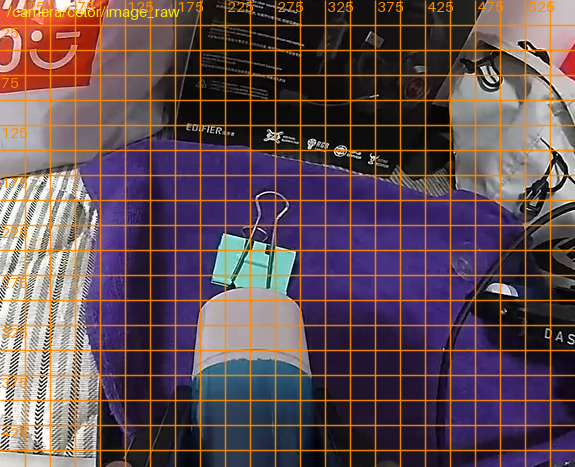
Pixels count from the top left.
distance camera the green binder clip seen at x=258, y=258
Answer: The camera is separated from the green binder clip seen at x=258, y=258 by 201 millimeters.
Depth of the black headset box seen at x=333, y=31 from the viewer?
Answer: The depth of the black headset box seen at x=333, y=31 is 254 millimeters.
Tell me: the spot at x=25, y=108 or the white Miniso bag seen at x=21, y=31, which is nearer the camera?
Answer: Of the two, the spot at x=25, y=108 and the white Miniso bag seen at x=21, y=31, the one nearest the camera is the white Miniso bag seen at x=21, y=31.
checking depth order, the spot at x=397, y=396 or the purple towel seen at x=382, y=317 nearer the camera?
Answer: In the depth comparison of the spot at x=397, y=396 and the purple towel seen at x=382, y=317, the closer one is the spot at x=397, y=396.
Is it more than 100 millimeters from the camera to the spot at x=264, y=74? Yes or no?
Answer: yes
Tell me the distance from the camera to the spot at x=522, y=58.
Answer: The estimated depth of the spot at x=522, y=58 from the camera is 281 millimeters.
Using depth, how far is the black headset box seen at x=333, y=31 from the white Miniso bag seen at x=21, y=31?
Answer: Taking depth into account, the black headset box seen at x=333, y=31 and the white Miniso bag seen at x=21, y=31 are 203 millimeters apart.
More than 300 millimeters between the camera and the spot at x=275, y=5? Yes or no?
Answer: no
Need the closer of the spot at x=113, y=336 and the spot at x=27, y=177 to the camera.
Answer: Between the spot at x=113, y=336 and the spot at x=27, y=177, the one closer to the camera is the spot at x=113, y=336.
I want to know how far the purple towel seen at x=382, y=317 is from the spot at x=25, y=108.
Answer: The purple towel seen at x=382, y=317 and the spot at x=25, y=108 are 244 millimeters apart.
